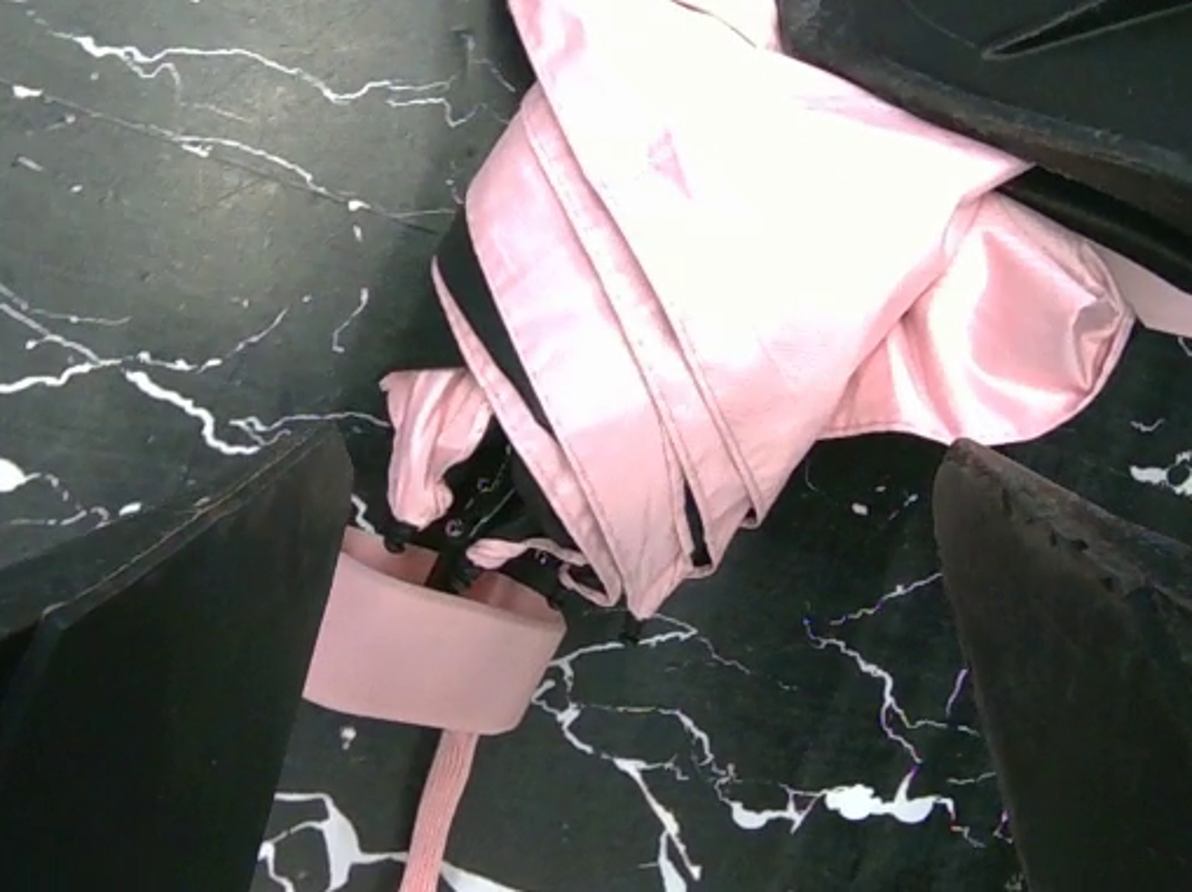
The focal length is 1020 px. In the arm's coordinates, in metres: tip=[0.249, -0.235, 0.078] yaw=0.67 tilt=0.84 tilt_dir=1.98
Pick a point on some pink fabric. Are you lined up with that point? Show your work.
Pink fabric: at (773, 282)
Where the gripper would land if lowered straight down: (625, 454)
Error right in the image ≈ 0.021 m
Error up in the image ≈ 0.027 m
Image right, in the arm's axes = (cos(yaw), sin(yaw)) = (cos(0.67), sin(0.67)) = (0.784, 0.621)
Image up, in the arm's axes = (-sin(yaw), cos(yaw)) = (-0.621, 0.784)
Move = error right * image right + error up * image up = 0.021 * (0.784, 0.621) + 0.027 * (-0.621, 0.784) = (0.000, 0.034) m
Goal = tip + move = (0.249, -0.235) + (0.000, 0.034) = (0.249, -0.201) m
Length of the move = sqrt(0.000^2 + 0.034^2) = 0.034 m
Lined up (within 0.02 m)? 0.034 >= 0.02, so no
